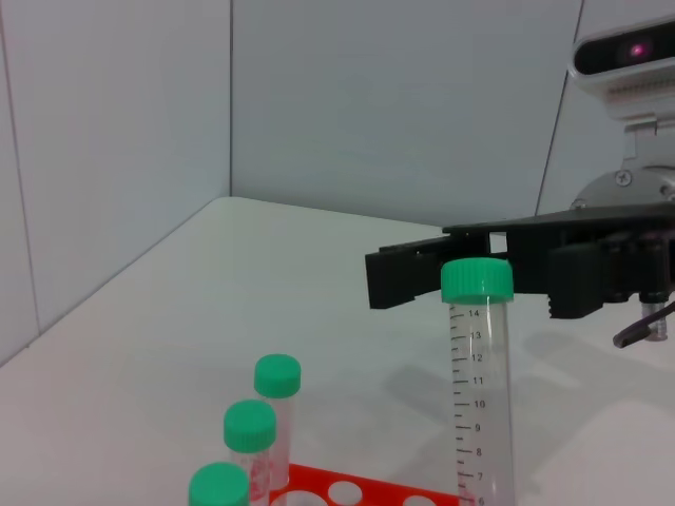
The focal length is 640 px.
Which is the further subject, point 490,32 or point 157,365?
point 490,32

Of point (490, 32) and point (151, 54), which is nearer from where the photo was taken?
point (151, 54)

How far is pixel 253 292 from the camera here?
0.588 m

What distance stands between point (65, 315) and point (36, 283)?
0.157 feet

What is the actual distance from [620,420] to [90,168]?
449 millimetres

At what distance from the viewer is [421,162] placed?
2.543ft

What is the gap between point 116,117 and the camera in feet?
1.792

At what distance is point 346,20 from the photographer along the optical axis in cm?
72.4

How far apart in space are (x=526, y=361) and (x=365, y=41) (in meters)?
0.404

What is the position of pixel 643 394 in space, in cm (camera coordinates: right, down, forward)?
(24.2, 10.8, 50.1)

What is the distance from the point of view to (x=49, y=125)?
0.464 m

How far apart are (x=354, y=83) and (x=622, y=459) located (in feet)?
1.610

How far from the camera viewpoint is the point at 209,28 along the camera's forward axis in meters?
0.688

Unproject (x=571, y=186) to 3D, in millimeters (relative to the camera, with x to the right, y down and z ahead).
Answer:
(284, -82, 763)

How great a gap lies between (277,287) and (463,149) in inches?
12.01

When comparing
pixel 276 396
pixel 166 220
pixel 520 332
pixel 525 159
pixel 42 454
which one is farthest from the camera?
pixel 525 159

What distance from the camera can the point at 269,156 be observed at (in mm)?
798

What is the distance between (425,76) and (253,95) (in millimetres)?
204

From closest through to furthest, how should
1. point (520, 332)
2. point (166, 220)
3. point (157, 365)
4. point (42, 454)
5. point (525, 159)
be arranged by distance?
point (42, 454), point (157, 365), point (520, 332), point (166, 220), point (525, 159)

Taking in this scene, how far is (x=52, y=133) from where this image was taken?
470 millimetres

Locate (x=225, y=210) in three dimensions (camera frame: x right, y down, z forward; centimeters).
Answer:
(-12.5, -5.4, 76.2)

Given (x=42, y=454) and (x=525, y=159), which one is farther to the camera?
(x=525, y=159)

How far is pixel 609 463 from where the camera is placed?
0.426 metres
